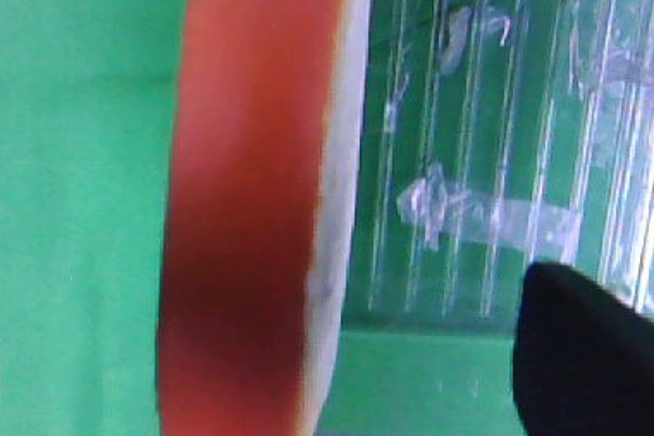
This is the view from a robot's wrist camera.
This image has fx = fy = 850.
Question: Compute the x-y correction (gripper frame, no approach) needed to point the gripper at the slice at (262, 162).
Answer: Move the gripper 0.1 in right and 1.1 in up.

